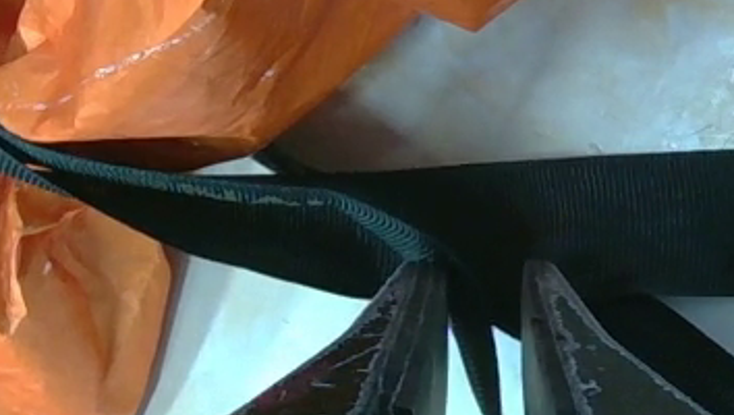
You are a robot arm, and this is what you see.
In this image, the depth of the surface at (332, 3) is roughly 11.7 centimeters.
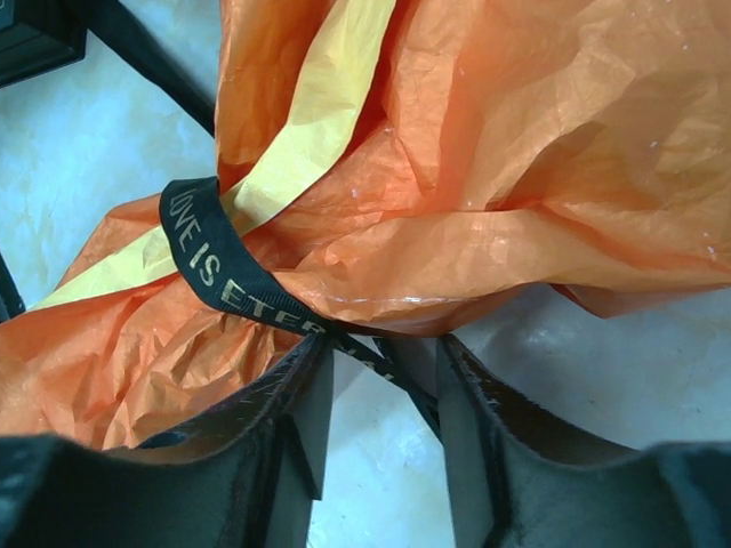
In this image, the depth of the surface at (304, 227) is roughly 15.2 centimeters.
